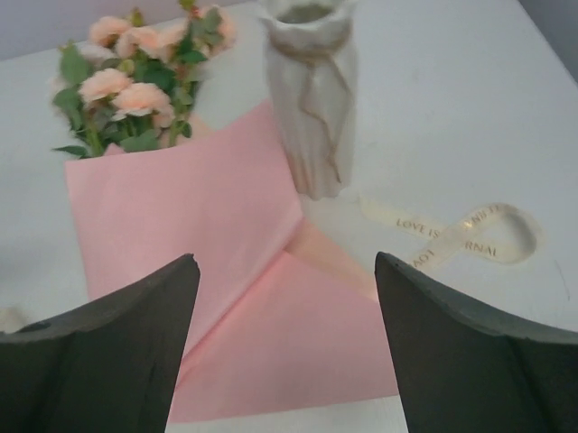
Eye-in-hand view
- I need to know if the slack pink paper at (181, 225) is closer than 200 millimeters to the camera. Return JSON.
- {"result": false}
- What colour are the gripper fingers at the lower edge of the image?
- The gripper fingers are black.
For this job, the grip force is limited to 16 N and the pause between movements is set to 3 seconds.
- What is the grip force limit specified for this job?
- 16 N
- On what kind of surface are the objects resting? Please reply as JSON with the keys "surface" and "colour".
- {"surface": "flat tabletop", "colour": "white"}
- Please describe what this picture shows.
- A pair of dark gripper fingers is positioned above a pale table holding pink sheets, a bunch of peach-coloured flowers, a whitish vase-like object and a curled strip of ribbon.
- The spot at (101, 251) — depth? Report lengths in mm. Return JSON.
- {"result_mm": 451}
